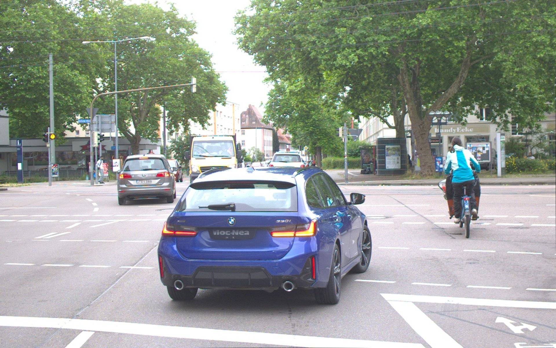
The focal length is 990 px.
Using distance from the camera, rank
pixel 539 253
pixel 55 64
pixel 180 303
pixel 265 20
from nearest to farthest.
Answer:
pixel 180 303, pixel 539 253, pixel 265 20, pixel 55 64

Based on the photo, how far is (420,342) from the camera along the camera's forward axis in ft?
27.7

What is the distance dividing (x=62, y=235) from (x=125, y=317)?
36.3 feet

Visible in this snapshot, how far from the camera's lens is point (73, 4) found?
7866 cm

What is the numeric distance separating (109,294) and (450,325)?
163 inches

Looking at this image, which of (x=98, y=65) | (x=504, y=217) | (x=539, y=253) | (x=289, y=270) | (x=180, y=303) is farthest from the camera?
(x=98, y=65)

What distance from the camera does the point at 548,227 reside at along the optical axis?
19.6 m

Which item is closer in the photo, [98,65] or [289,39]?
[289,39]

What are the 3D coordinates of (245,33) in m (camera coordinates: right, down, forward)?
(-1.82, -8.01, 58.57)

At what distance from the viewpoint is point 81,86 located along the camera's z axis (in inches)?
2925

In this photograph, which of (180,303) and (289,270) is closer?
(289,270)

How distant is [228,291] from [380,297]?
2.57 meters

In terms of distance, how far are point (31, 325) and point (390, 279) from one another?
506 centimetres

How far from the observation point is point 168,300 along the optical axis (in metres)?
9.81

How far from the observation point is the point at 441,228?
19.7 metres

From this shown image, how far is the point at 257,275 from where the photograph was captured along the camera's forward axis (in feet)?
31.0

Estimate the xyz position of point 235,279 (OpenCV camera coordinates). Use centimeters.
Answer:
(-38, 103, 946)

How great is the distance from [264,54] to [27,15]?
915 inches

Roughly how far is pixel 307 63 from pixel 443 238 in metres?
51.0

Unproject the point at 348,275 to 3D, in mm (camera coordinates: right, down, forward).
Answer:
(809, 1164, 11038)

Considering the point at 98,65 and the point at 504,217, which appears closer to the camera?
the point at 504,217

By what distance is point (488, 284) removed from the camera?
40.3 feet

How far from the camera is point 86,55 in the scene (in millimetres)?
77647
